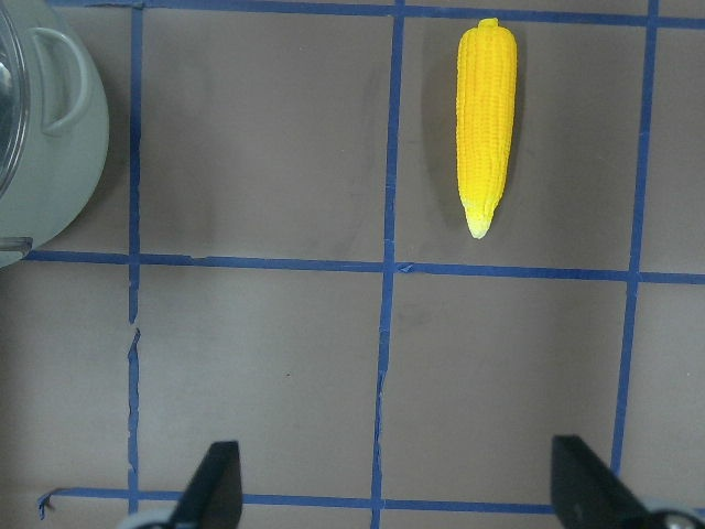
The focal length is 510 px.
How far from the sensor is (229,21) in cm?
47.0

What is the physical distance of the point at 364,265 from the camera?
491mm

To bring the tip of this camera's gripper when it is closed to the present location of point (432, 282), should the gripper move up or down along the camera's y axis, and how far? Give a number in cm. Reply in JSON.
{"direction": "up", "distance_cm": 4.0}

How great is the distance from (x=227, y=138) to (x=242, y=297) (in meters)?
0.151

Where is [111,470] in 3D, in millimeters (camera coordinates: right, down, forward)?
(-243, 206, 511)

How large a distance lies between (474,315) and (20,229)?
397 millimetres

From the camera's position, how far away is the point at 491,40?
43.1 cm

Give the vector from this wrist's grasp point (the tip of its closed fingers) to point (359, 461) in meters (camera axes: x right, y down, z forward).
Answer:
(-0.007, 0.138, 0.349)

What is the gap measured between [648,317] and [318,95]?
380 mm

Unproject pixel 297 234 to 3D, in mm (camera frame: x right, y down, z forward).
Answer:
(-54, -29, 488)

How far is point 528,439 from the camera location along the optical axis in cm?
50.7

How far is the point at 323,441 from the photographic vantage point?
1.665ft

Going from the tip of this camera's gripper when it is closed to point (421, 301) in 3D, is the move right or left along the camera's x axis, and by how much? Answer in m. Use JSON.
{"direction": "right", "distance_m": 0.052}

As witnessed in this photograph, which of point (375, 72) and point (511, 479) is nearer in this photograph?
point (375, 72)

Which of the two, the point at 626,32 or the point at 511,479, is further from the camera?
the point at 511,479

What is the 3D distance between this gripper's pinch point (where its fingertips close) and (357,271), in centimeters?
33.5

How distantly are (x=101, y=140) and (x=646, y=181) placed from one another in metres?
0.497

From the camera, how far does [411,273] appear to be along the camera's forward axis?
0.492m

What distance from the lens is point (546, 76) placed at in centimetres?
47.5

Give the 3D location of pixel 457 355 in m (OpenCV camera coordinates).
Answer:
(0.100, 0.088, 0.499)

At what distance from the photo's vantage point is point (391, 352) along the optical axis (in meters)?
0.499

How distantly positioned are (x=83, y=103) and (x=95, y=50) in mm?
139

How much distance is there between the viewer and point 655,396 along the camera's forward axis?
0.502 meters

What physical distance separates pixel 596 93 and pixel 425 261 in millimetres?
222

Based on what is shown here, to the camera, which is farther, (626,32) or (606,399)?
(606,399)
